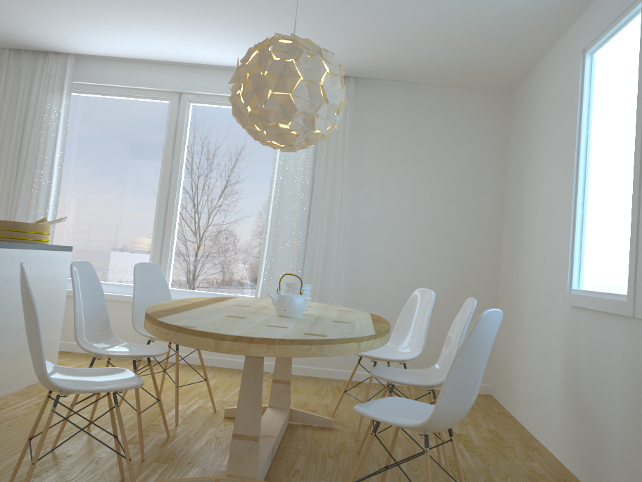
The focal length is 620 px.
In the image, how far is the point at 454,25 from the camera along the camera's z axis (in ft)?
13.7

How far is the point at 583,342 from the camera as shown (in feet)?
11.2

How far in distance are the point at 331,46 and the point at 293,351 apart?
322cm

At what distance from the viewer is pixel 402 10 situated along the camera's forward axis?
4022mm

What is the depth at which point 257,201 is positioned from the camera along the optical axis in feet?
18.9

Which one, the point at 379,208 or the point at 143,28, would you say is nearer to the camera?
the point at 143,28

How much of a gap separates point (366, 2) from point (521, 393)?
295cm

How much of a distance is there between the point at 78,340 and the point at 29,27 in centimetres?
327

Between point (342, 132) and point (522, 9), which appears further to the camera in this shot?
point (342, 132)

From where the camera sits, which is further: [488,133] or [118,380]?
[488,133]

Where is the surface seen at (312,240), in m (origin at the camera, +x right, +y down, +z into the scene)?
(-0.07, 0.00, 5.56)

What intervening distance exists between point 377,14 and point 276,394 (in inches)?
101

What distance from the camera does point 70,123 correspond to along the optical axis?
5899mm

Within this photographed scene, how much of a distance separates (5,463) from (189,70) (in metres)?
3.89

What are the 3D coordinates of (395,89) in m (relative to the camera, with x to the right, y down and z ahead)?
(0.68, -1.39, 5.64)

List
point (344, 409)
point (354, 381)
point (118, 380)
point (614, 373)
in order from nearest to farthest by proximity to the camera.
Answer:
point (118, 380) → point (614, 373) → point (344, 409) → point (354, 381)

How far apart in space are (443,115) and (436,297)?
1638 millimetres

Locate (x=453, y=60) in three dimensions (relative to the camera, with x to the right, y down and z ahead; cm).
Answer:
(106, -144, 489)

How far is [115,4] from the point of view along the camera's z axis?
4.42 meters

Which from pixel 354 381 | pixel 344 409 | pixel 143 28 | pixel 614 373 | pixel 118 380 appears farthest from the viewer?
pixel 354 381

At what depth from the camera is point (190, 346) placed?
228 cm

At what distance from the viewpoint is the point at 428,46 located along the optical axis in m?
4.62

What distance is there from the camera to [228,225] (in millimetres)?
5775
